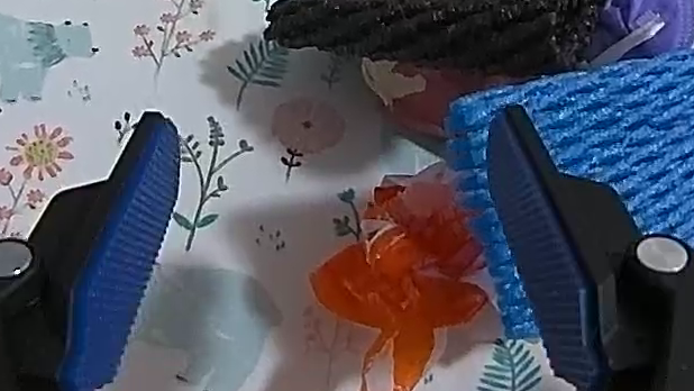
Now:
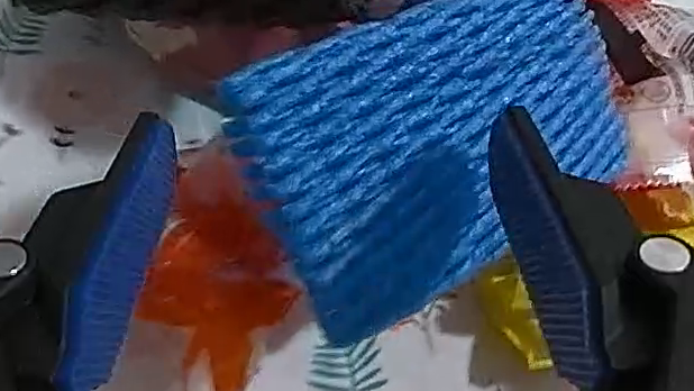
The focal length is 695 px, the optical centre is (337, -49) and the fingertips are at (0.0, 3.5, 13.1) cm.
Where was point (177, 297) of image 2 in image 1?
[379, 294]
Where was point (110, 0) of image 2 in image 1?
[355, 41]
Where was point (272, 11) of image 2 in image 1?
[497, 62]
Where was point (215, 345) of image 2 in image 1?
[401, 341]
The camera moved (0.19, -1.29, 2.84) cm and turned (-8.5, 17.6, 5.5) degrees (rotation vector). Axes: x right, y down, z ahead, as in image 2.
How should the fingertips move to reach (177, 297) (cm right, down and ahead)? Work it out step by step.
Same point in image 1: (379, 294)
Lens distortion: significant, but it mostly cancels in the depth
With the camera's turn undone = (379, 294) rotated by (8.5, -17.6, -5.5) degrees = (193, 184)
Parallax in y = 184 - 297 = -113 px
Pixels from centre = 184 - (-49) = 233 px
Depth = (focal length · move down - pixels from centre · move ahead) / parallax = (695 · (-1.29) - 233 · 2.84) / (-113) = (-896.55 - 661.72) / (-113) = -1558.27 / (-113) = 13.8 cm
Right of the camera ≈ -3.6 cm
Down from the camera ≈ 7.7 cm
From the fingertips = (right, down, depth) - fingertips = (-3.6, 7.7, 13.8) - (0.0, 3.5, 13.1) = (-3.6, 4.2, 0.7) cm
If I closed now, would that point be between the fingertips? no
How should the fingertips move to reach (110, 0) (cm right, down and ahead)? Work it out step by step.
Same point in image 1: (355, 41)
Lens distortion: small
With the camera's turn undone = (355, 41) rotated by (8.5, -17.6, -5.5) degrees = (141, -53)
Parallax in y = -53 - 0 = -53 px
Pixels from centre = -53 - (-49) = -4 px
Depth = (focal length · move down - pixels from centre · move ahead) / parallax = (695 · (-1.29) - (-4) · 2.84) / (-53) = (-896.55 - (-11.36)) / (-53) = -885.19 / (-53) = 16.7 cm
Right of the camera ≈ -5.7 cm
Down from the camera ≈ 1.2 cm
From the fingertips = (right, down, depth) - fingertips = (-5.7, 1.2, 16.7) - (0.0, 3.5, 13.1) = (-5.7, -2.3, 3.6) cm
If I closed now, would that point be between the fingertips? no
